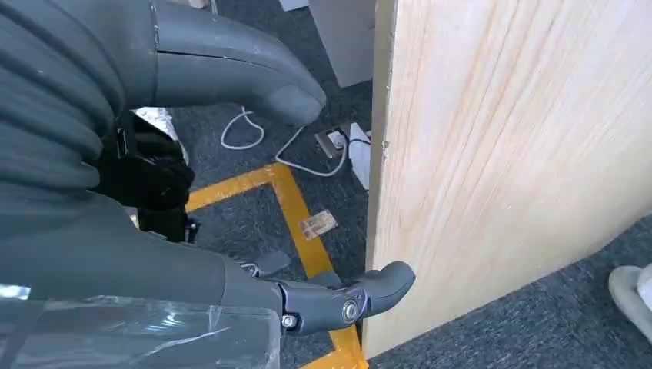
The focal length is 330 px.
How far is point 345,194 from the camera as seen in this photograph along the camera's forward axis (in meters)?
0.842

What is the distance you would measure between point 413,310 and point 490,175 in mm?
300

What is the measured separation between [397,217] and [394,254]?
6.7 cm

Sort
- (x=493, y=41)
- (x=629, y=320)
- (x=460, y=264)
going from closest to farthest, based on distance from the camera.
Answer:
1. (x=493, y=41)
2. (x=460, y=264)
3. (x=629, y=320)

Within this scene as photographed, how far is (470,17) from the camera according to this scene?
0.146m

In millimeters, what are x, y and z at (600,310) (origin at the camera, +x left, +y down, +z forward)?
(-585, 265, 702)

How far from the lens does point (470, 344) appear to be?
2.183ft

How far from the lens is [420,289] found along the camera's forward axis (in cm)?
43.0

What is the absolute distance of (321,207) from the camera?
2.701ft

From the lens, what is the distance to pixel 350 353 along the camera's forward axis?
65.1cm

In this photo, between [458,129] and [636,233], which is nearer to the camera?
[458,129]

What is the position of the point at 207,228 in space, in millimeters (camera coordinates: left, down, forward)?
(287, 100, 798)

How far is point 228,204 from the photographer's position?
0.832 meters

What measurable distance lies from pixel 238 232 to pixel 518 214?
0.603 meters

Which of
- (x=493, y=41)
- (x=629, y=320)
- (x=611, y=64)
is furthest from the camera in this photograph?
(x=629, y=320)

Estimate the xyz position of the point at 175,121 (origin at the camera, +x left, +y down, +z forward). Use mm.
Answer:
(448, -196, 983)

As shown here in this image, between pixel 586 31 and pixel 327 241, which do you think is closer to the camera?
pixel 586 31

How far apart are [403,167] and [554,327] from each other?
0.704 metres

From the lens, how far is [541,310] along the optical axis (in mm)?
701

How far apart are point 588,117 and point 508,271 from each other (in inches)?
14.54

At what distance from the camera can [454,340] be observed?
669 millimetres

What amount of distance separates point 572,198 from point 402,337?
1.254 feet

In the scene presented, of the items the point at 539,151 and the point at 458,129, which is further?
the point at 539,151
